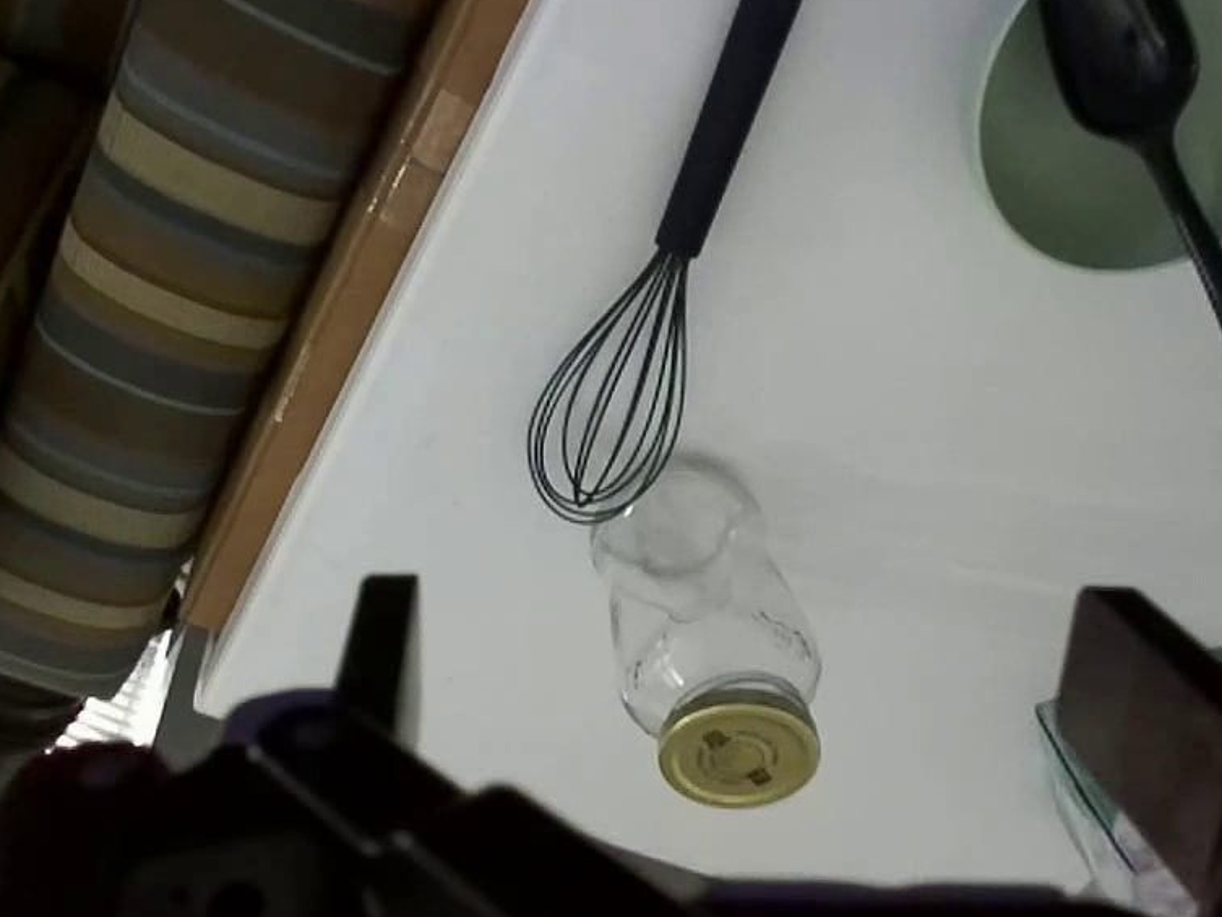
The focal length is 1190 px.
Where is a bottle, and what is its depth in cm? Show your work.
Pixel: (706, 622)
Endpoints: (618, 676), (794, 601)
Size in the image = sqrt((794 - 618)**2 + (676 - 601)**2) = 191 px
Real size ~ 8.4 cm
Depth = focal length * real size / size in the image = 1190 * 8.4 / 191 = 52.3 cm
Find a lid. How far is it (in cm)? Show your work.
Pixel: (735, 736)
Endpoints: (659, 749), (818, 749)
Size in the image = 818 - 659 = 159 px
Real size ~ 6.5 cm
Depth = focal length * real size / size in the image = 1190 * 6.5 / 159 = 48.6 cm
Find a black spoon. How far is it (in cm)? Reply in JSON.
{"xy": [1118, 33], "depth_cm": 48.6}
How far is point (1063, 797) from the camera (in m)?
0.745
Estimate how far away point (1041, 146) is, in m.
0.510
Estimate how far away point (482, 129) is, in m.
0.528
